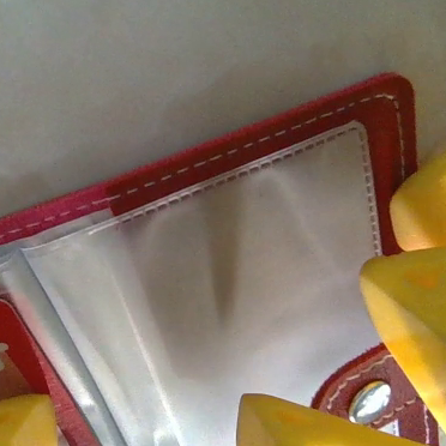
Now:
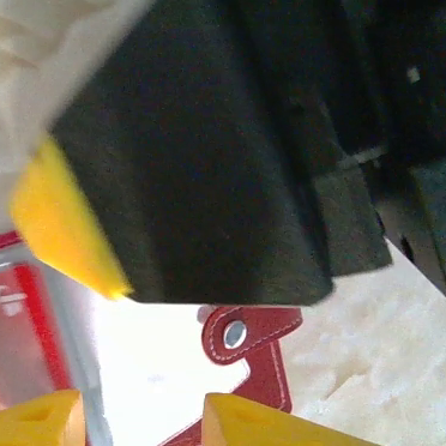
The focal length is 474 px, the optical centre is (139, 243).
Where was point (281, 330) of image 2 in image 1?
hidden
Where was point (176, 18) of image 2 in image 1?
moved
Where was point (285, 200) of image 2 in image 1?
moved
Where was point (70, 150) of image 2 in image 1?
moved
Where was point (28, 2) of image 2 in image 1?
out of view
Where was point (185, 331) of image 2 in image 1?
hidden
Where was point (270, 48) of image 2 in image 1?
out of view
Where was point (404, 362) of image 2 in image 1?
out of view
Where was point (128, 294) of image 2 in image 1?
moved
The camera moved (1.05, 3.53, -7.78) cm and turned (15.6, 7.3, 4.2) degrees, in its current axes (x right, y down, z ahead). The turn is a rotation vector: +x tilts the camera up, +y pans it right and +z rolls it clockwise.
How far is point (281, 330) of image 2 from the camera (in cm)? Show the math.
Same point in image 1: hidden, so can't triangulate
Depth ≈ 19.6 cm
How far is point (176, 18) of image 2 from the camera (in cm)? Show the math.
Same point in image 1: it moved, so can't triangulate
Depth ≈ 7.0 cm
